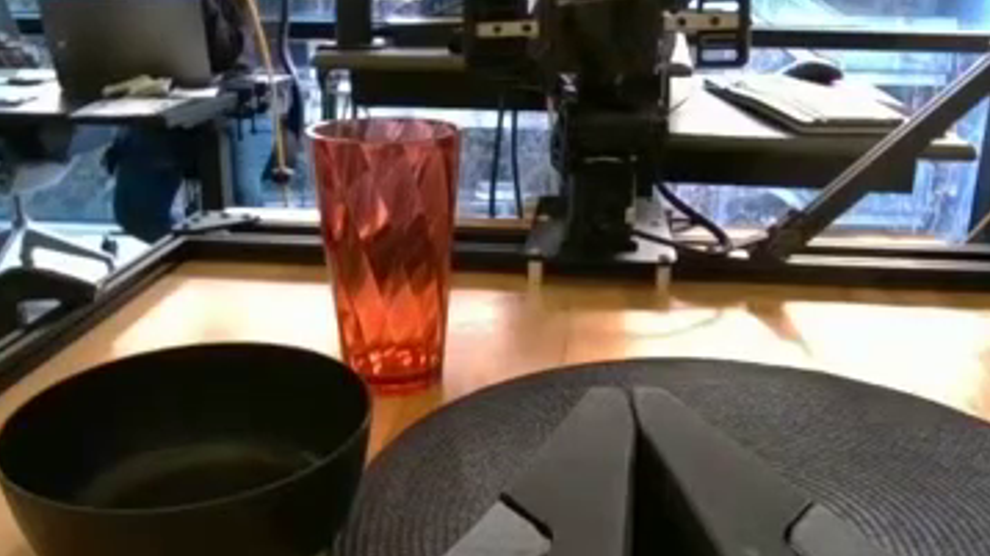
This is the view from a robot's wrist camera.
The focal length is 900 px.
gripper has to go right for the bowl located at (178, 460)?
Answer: Nope.
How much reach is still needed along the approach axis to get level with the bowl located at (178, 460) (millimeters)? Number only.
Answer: 307
